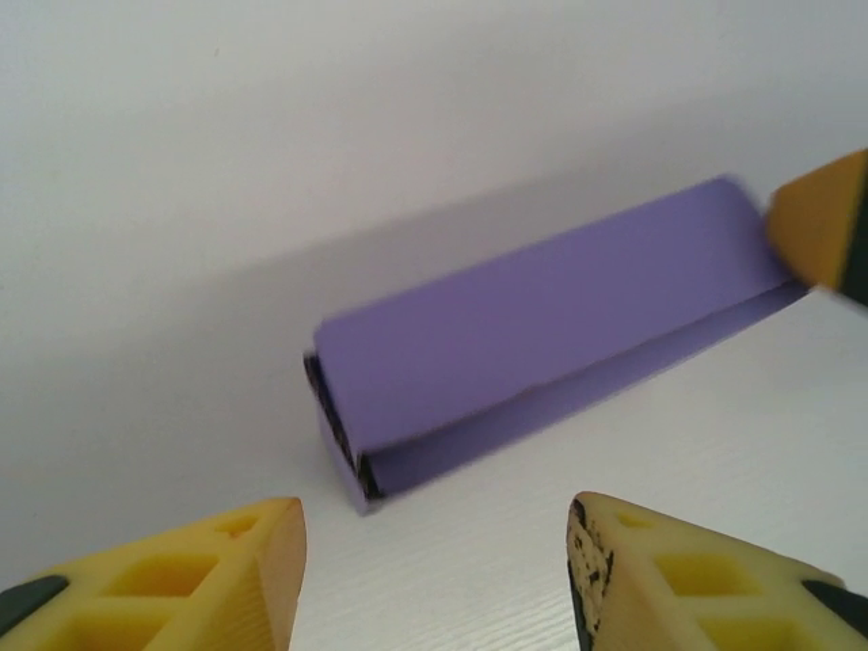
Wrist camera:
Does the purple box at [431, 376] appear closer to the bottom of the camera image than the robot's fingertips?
no
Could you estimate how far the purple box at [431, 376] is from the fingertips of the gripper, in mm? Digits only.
53
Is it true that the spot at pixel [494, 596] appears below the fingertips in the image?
yes
